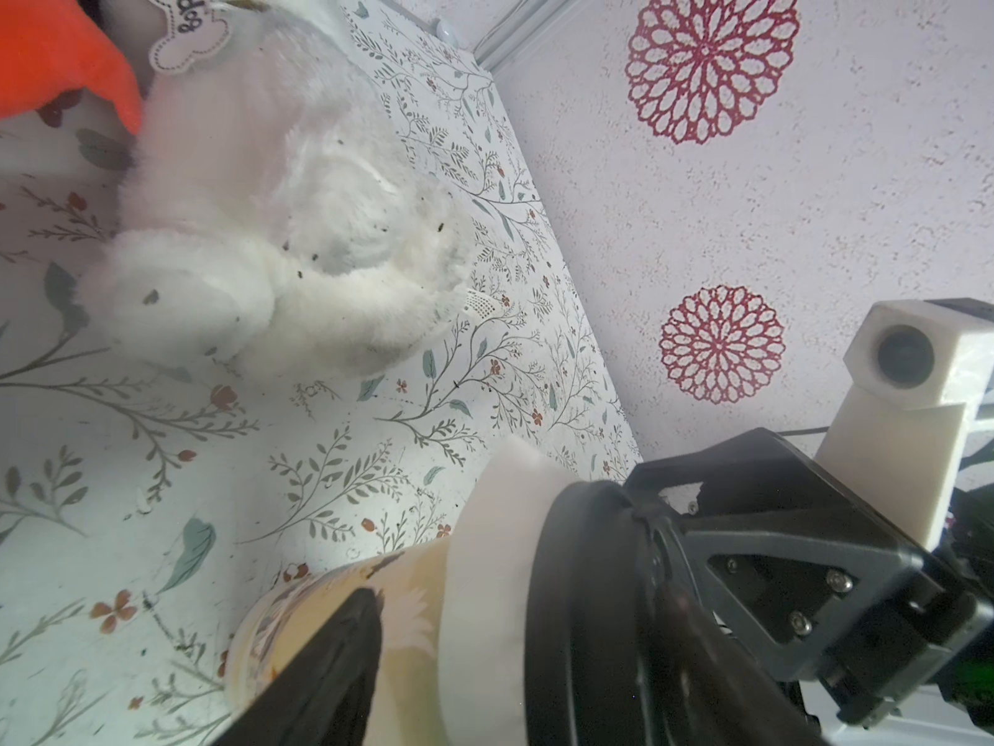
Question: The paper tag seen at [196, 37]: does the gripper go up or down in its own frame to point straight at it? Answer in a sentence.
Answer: Move the gripper up.

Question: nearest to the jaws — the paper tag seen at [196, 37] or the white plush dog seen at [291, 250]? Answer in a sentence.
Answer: The white plush dog is the closer one.

